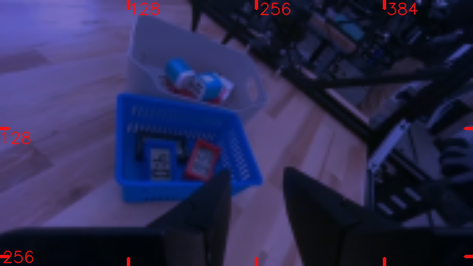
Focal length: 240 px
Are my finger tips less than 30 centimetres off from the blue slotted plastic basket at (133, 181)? yes
